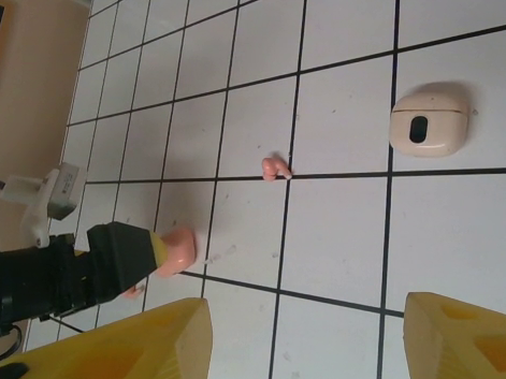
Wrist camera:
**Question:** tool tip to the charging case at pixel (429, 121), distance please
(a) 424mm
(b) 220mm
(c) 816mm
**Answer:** b

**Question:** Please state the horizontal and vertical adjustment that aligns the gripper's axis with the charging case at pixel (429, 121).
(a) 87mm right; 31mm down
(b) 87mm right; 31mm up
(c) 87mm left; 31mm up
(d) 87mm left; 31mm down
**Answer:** a

